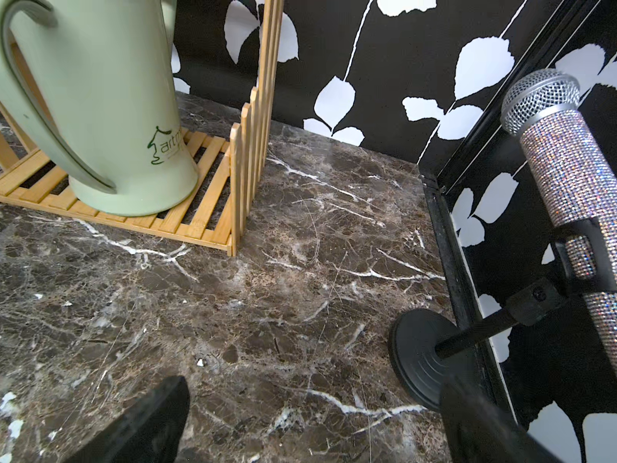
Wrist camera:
1. What's the distance from my viewpoint to the point at (476, 237)? Reply in plain English.
From where the picture was taken, the point at (476, 237) is about 0.503 m away.
2. camera to the point at (488, 217) distance pls
Reply in plain English.
In this image, the depth of the point at (488, 217) is roughly 0.490 m.
3. Could you estimate how far the point at (54, 52) is from the camera? Reply in plain English.
From where the picture was taken, the point at (54, 52) is about 0.202 m away.
4. How far off is the point at (520, 206) from whoever took this picture? Reply in plain English.
The z-distance from the camera to the point at (520, 206) is 0.429 m.
5. What's the depth of the point at (547, 65) in this frame? Reply in plain English.
Relative to the camera, the point at (547, 65) sits at a depth of 0.437 m.
6. farther from camera: the point at (375, 88) than the point at (377, 438)? Reply YES or NO.
YES.
